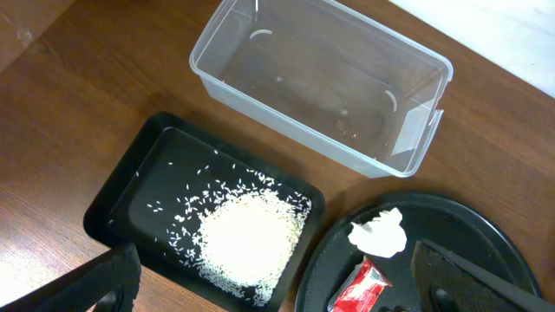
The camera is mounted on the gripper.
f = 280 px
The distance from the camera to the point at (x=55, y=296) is 6.1 cm.
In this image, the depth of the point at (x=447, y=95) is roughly 48.8 cm.
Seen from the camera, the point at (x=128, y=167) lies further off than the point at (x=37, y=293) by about 32.3 cm.
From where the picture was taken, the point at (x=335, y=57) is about 47.2 cm away.
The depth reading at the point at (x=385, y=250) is 38.4 cm.
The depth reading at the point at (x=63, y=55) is 43.1 cm.
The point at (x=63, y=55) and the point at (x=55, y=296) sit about 50.3 cm from each other.
